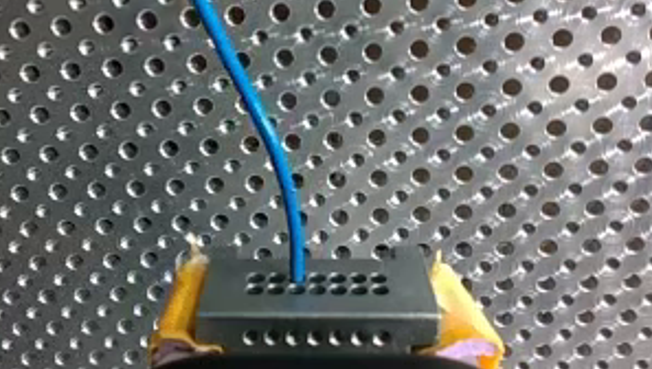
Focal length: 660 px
Compare the depth of pixel (84, 165) and the grey connector at pixel (317, 291); which is closer to the camera?
=> The grey connector at pixel (317, 291)
Distance of pixel (431, 56) from the lens? In inches, please. Roughly is fine.
=> ~12 inches
Where along the depth axis is pixel (411, 139), counting from the camera? In inches, please. Roughly is fine.
=> ~12 inches
What distance separates pixel (411, 139) from the grey connector at pixel (317, 291)? In inches, please. Roughly is fine.
=> ~8 inches
Could you estimate how far pixel (459, 12) is from the camera? In inches, please. Roughly is fine.
=> ~11 inches
How far from the camera would you say pixel (91, 157) is? In inches, please. Roughly is fine.
=> ~13 inches
Using depth, how far is pixel (84, 165) from pixel (431, 56)? In inches, please. Roughly is fine.
=> ~7 inches
